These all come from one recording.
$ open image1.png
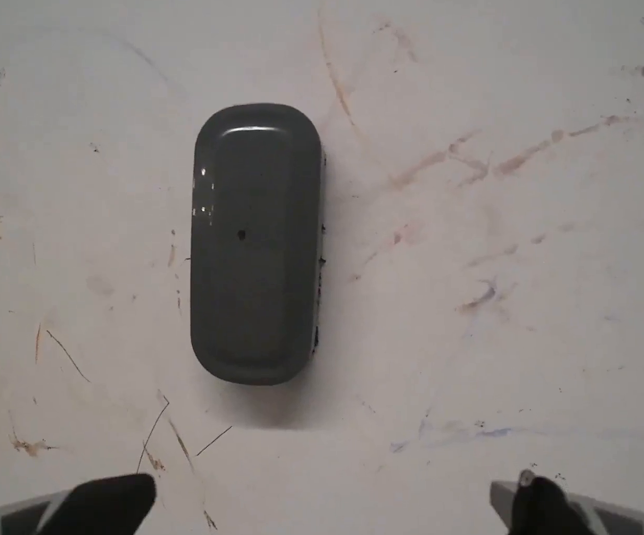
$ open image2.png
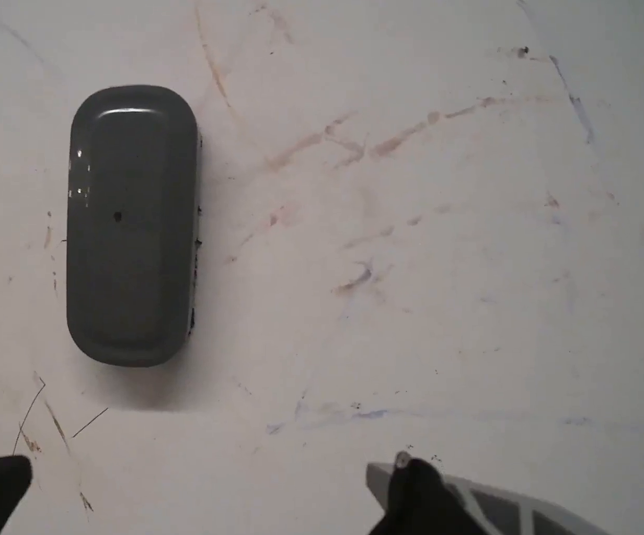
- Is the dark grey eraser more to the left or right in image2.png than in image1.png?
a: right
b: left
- b
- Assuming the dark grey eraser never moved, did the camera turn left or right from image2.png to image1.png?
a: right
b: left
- b
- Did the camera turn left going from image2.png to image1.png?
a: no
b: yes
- b
